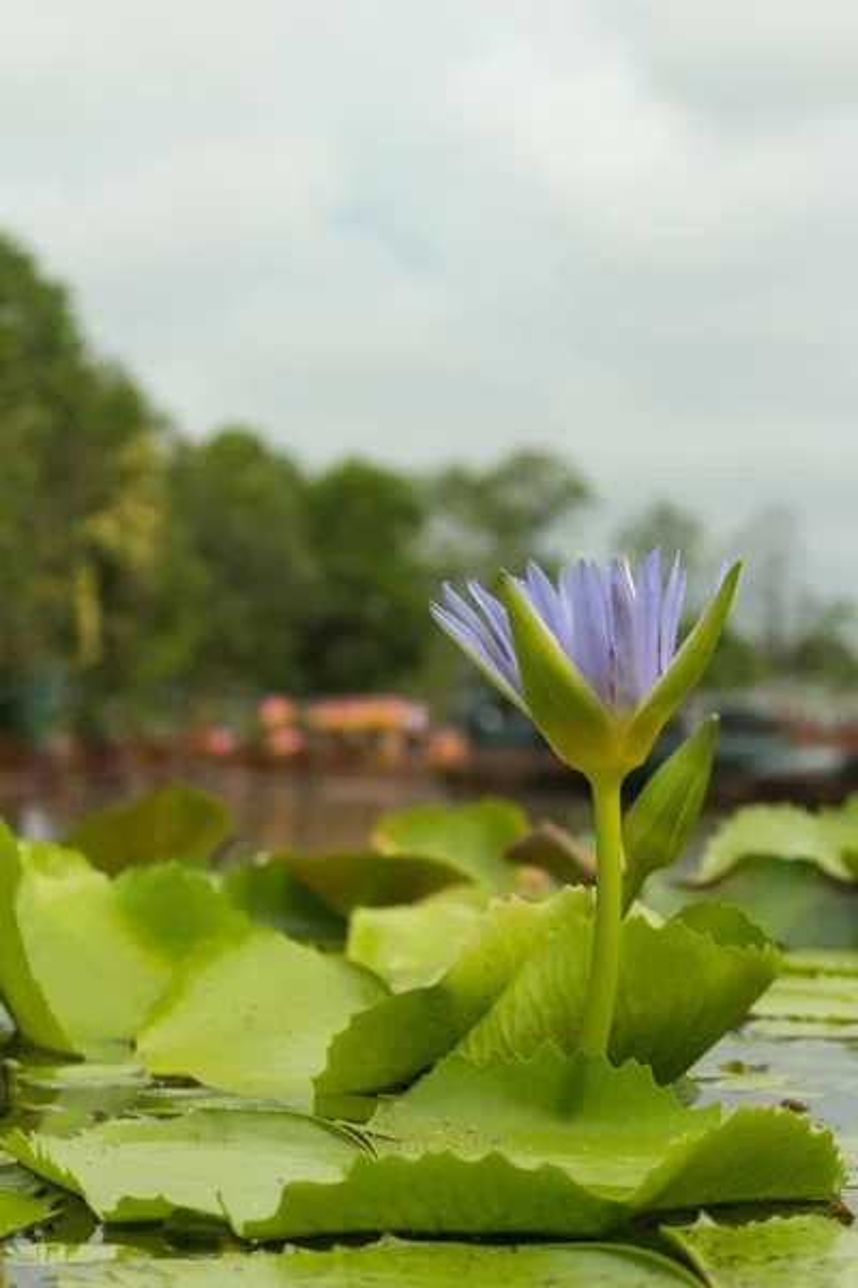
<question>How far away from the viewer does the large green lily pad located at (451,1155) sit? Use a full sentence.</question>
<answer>From the viewpoint of this photo, the large green lily pad located at (451,1155) is 101.7 cm away.</answer>
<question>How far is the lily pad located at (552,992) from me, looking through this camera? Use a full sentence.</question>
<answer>The lily pad located at (552,992) lies at roughly 118.7 cm from the camera.</answer>
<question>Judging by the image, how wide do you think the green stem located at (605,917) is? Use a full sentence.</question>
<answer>Side to side, the width of the green stem located at (605,917) is about 1.0 cm.</answer>
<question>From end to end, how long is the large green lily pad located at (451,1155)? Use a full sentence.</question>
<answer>The length of the large green lily pad located at (451,1155) is about 28.9 cm.</answer>
